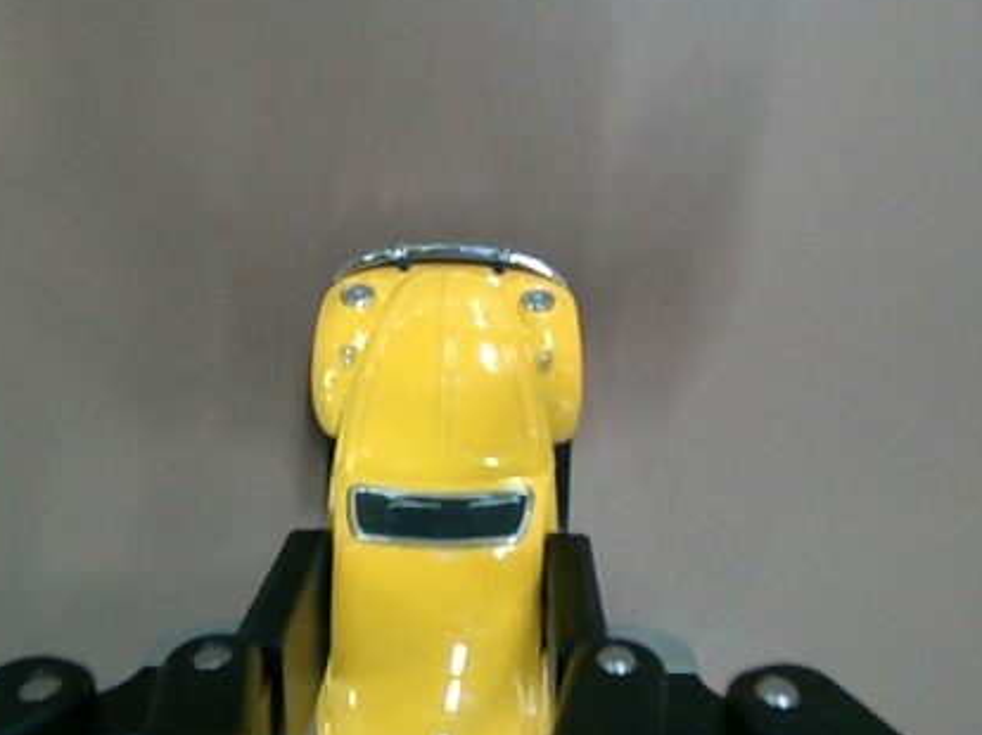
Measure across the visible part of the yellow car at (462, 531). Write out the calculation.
Physical size: about 3.6 cm
Edges: (330, 531), (556, 531)
Size in pixels = 556 - 330 = 226 px
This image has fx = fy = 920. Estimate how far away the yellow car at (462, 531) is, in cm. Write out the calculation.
Distance from the camera = focal length * physical size / size in pixels = 920 * 3.6 / 226 = 14.7 cm
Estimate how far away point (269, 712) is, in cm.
12.1
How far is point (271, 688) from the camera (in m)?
0.123
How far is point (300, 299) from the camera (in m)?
0.170
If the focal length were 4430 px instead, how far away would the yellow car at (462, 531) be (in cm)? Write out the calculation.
Distance from the camera = focal length * physical size / size in pixels = 4430 * 3.6 / 226 = 70.6 cm
